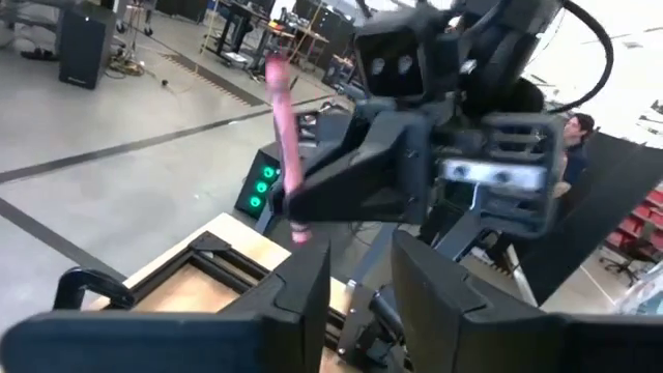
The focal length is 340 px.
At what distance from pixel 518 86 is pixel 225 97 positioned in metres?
4.446

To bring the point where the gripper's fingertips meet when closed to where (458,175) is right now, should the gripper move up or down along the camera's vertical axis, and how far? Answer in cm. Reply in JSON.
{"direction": "up", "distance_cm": 2.6}

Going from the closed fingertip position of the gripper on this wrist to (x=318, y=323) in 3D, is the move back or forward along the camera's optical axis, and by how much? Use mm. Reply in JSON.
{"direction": "back", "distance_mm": 36}

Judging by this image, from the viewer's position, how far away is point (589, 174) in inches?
118.07

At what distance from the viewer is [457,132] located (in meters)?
0.174

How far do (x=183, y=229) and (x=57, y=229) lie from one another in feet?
1.866

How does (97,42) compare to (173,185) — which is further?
(97,42)

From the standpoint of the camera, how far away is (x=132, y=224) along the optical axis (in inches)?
69.73

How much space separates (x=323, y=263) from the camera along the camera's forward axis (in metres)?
0.080

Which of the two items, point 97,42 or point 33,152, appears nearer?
point 33,152

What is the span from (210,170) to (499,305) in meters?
2.724

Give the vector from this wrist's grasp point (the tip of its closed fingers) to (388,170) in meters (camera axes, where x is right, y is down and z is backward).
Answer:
(0.019, -0.029, -0.065)

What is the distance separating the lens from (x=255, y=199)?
2.197 metres

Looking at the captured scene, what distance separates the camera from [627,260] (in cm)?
409.4

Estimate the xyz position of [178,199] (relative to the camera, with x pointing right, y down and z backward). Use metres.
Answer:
(-0.983, 0.063, -2.122)

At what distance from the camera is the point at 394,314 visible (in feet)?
1.706

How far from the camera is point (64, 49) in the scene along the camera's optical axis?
2664mm

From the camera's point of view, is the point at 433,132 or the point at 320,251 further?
the point at 433,132

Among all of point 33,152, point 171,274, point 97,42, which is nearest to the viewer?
point 171,274

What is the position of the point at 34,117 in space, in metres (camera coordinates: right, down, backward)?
(-1.957, -0.470, -2.174)

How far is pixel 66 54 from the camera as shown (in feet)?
8.794

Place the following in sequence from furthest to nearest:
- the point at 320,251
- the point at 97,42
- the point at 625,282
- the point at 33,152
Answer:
the point at 625,282 > the point at 97,42 > the point at 33,152 > the point at 320,251

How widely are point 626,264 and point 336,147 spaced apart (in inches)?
212.92

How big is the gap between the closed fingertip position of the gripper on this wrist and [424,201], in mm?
75

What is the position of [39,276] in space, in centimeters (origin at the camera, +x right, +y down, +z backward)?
(-117.1, 34.6, -132.4)

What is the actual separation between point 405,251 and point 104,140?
2764mm

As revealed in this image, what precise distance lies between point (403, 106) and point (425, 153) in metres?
0.053
